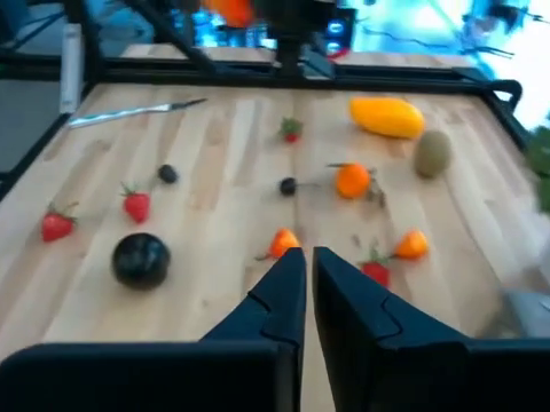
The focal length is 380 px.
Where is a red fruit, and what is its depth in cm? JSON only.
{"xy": [135, 199], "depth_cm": 44.4}
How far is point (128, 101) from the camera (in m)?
0.656
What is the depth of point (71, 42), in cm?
62.8
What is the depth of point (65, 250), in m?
0.418
